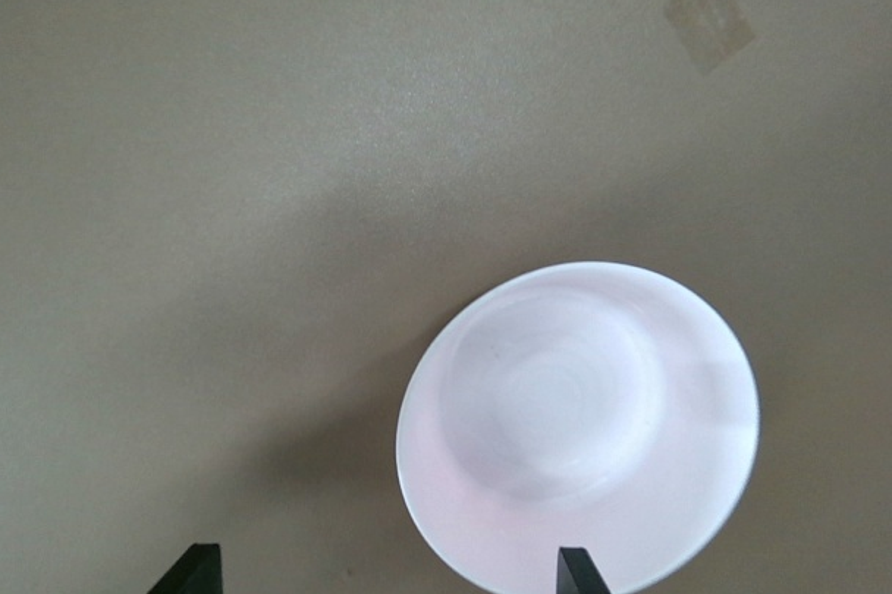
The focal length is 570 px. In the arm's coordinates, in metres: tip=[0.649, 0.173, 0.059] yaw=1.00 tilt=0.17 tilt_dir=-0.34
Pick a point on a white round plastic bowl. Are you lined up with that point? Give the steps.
White round plastic bowl: at (580, 409)
Where the gripper would land: (394, 462)
Error right in the picture ≈ 0.073 m
Error up in the picture ≈ 0.020 m
Picture right, in the arm's axes = (cos(yaw), sin(yaw)) = (cos(1.00), sin(1.00)) = (0.540, 0.841)
Picture up, in the arm's axes = (-sin(yaw), cos(yaw)) = (-0.841, 0.540)
Move = error right * picture right + error up * picture up = 0.073 * (0.540, 0.841) + 0.020 * (-0.841, 0.540) = (0.023, 0.072) m
Goal = tip + move = (0.649, 0.173) + (0.023, 0.072) = (0.672, 0.245) m
Distance to move = sqrt(0.023^2 + 0.072^2) = 0.076 m
Lined up (within 0.02 m)? 0.076 >= 0.02, so no
